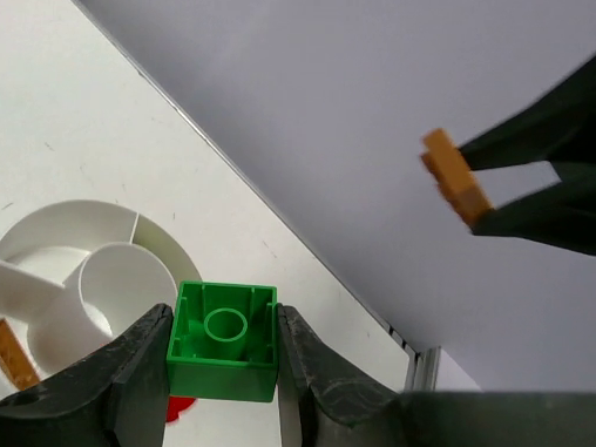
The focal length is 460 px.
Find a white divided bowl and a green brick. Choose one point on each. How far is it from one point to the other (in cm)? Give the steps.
White divided bowl: pixel (81, 268), depth ≈ 24.9 cm
Green brick: pixel (222, 356), depth ≈ 14.0 cm
Gap across the image ≈ 8.5 cm
Depth gap = 24.9 - 14.0 = 10.9 cm
Total distance = √(gap across the image² + depth gap²) = √(8.5² + 10.9²) = 13.8 cm
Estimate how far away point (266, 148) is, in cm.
58.2
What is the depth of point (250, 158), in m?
0.598
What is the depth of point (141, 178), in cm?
46.3
